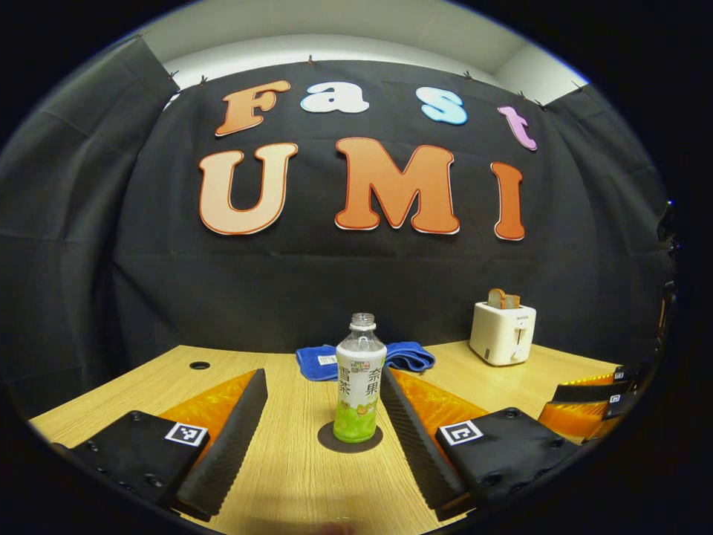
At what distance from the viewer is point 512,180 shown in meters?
0.717

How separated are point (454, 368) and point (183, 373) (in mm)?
678

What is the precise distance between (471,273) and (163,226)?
1.019 meters

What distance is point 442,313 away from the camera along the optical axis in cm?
69.7

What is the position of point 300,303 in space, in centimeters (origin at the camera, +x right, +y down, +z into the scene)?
(-15.4, 11.4, 63.6)

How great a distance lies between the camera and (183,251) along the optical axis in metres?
0.587

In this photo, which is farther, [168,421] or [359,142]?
[359,142]

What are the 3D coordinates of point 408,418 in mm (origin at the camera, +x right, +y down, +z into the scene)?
(28, 79, 89)

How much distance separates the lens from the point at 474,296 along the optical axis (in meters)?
0.710

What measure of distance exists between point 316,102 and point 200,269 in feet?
2.563

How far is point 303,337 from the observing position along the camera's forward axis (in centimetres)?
63.9

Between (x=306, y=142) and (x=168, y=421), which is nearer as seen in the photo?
(x=168, y=421)

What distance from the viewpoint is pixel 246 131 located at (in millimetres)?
636

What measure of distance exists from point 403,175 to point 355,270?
1.184 feet

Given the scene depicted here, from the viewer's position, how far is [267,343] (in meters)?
0.626

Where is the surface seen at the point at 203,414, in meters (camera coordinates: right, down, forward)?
(-0.065, 0.076, 0.070)

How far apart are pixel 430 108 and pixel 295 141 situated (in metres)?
0.579

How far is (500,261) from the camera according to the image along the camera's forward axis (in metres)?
0.712

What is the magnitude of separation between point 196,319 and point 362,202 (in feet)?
2.113

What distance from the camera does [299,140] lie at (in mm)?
652

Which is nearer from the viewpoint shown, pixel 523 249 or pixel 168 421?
pixel 168 421
